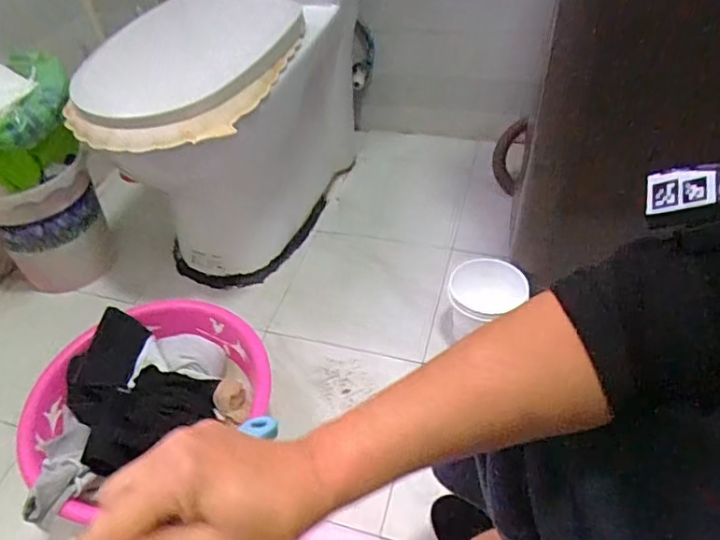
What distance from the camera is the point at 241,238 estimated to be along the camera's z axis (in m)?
1.096

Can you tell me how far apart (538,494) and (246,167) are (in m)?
0.777

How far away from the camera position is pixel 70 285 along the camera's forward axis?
111.7cm

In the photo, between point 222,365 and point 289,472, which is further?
point 222,365

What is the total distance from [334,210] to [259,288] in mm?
280

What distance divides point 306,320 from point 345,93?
0.584 m

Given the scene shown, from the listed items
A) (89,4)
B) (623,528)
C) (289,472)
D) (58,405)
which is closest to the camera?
(289,472)

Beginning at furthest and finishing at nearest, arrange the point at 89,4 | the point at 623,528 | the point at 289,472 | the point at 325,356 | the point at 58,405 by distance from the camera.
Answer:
the point at 89,4 > the point at 325,356 > the point at 58,405 > the point at 623,528 > the point at 289,472

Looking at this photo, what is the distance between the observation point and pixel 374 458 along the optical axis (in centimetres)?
31.2

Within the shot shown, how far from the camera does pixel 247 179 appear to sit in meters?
1.041

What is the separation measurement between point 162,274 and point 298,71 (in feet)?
1.623

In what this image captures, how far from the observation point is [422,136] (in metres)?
1.461

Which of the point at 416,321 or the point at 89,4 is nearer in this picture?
the point at 416,321

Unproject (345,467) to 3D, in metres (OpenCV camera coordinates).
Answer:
(-0.008, 0.107, 0.307)

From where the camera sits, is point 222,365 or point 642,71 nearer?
point 642,71

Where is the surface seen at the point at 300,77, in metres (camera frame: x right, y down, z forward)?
(-0.115, -0.369, 1.061)

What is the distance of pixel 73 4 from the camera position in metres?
1.158

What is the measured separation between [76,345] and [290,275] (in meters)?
0.420

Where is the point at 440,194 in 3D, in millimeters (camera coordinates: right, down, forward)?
(193, -183, 1371)

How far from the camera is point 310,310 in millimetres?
1064

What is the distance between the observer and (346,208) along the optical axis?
1.277 meters

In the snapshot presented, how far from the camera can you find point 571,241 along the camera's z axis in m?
1.126

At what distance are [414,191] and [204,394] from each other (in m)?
0.769
